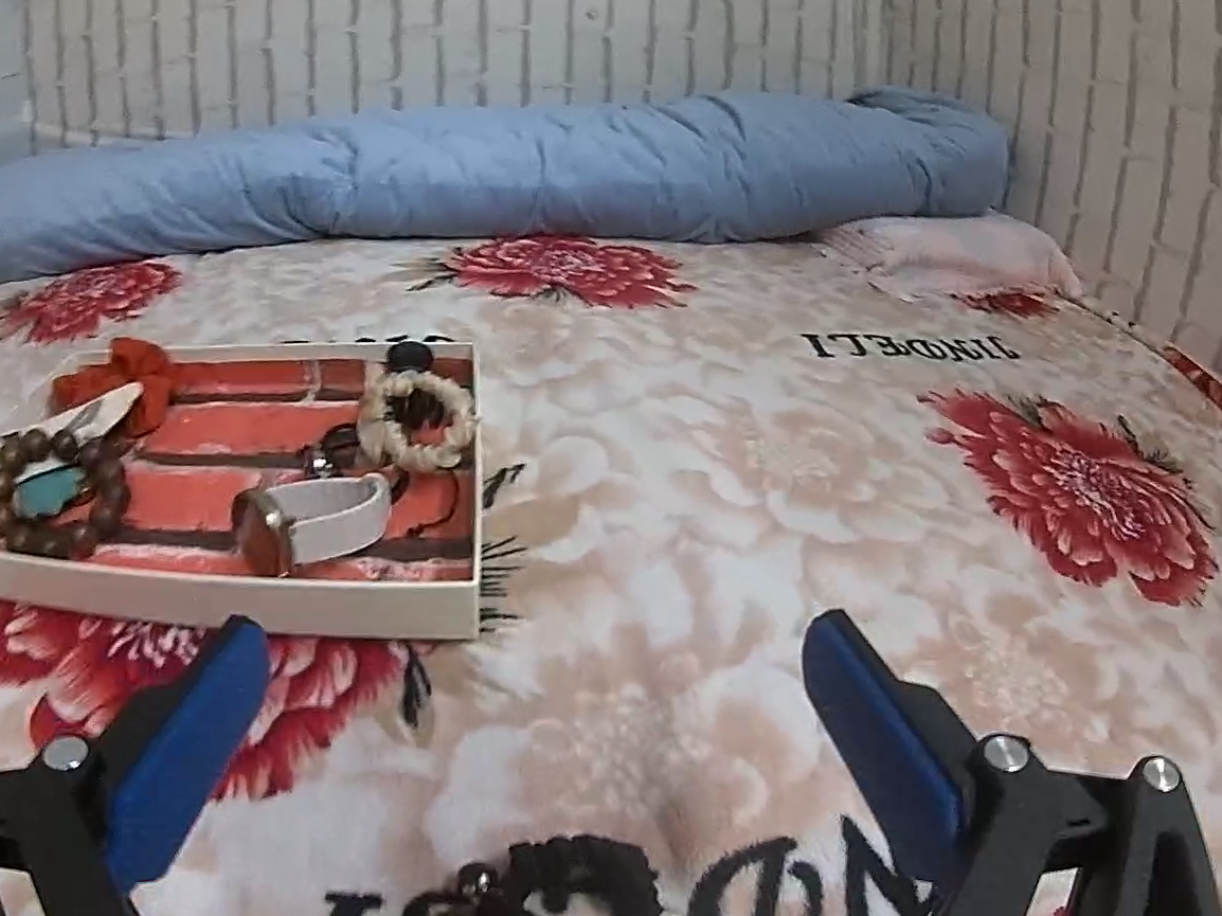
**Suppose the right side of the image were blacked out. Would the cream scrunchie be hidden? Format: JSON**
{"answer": "no"}

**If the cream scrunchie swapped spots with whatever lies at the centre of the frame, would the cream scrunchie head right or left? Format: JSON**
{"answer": "right"}

